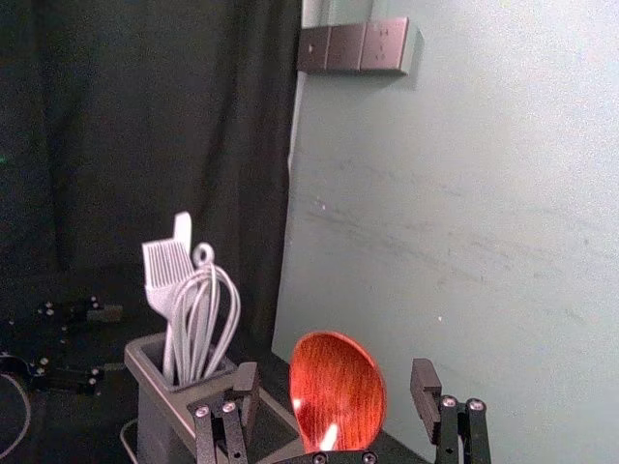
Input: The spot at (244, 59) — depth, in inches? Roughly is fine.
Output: 32 inches
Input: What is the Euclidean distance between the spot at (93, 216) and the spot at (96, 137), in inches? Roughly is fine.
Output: 6 inches
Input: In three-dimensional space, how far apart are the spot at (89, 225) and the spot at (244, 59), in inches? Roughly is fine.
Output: 19 inches
